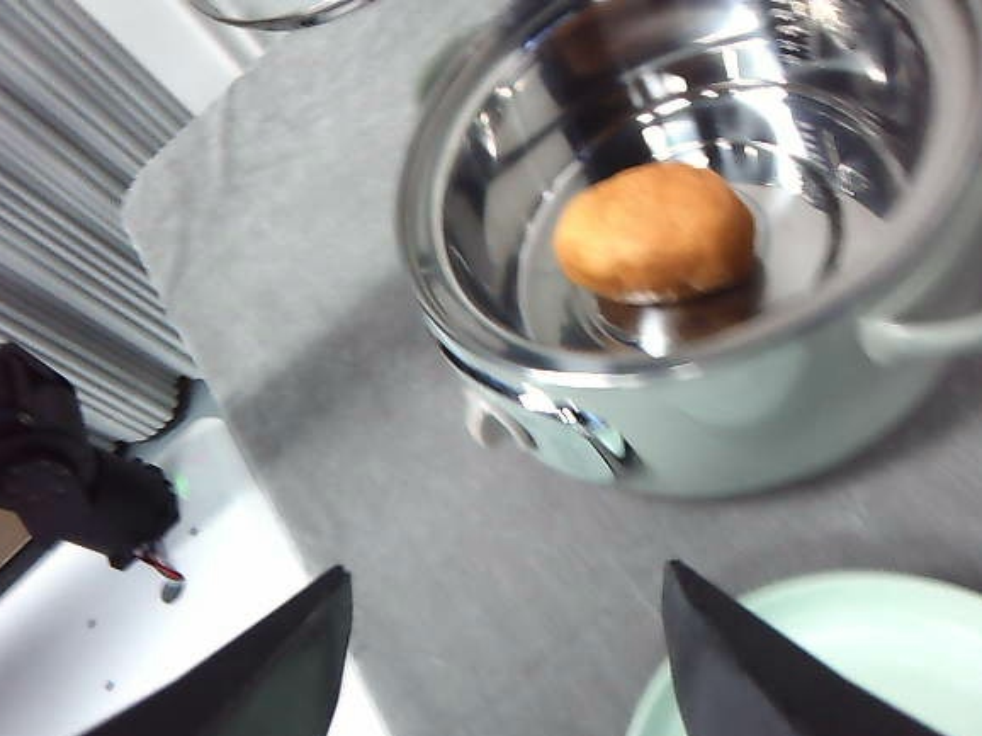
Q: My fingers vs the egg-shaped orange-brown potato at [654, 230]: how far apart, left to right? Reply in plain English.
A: Roughly 0.066 m to the right for the egg-shaped orange-brown potato at [654, 230].
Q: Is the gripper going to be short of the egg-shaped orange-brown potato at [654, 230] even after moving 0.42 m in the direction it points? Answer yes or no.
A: no
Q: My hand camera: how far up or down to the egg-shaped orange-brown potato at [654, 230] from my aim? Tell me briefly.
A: 0.023 m up in the tool frame.
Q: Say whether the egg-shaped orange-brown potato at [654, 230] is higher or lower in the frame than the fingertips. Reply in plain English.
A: In the frame, the egg-shaped orange-brown potato at [654, 230] appears higher than the fingertips.
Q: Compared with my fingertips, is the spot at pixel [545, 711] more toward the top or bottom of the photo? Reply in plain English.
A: The spot at pixel [545, 711] is closer to the bottom edge than the fingertips.
